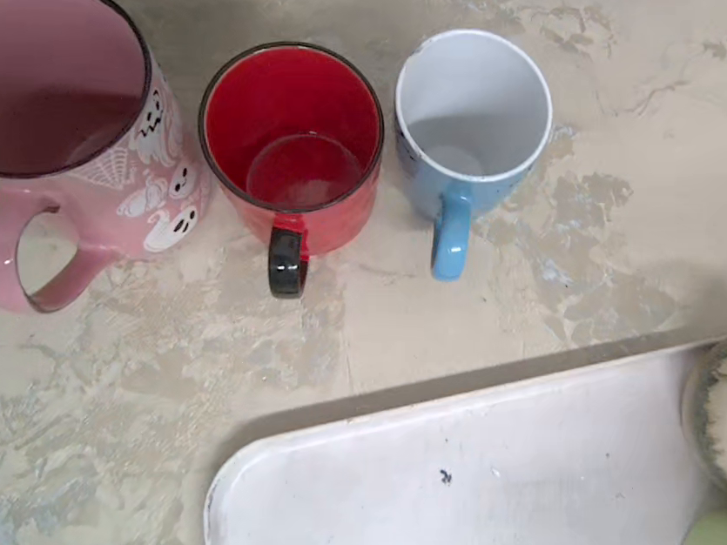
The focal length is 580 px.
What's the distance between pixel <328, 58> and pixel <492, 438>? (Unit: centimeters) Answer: 22.3 cm
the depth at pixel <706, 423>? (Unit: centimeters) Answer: 30.4 cm
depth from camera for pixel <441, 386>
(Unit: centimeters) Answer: 36.1 cm
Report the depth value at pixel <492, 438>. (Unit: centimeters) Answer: 34.9 cm
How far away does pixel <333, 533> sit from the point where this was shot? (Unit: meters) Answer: 0.338 m
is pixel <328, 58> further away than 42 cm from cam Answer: no
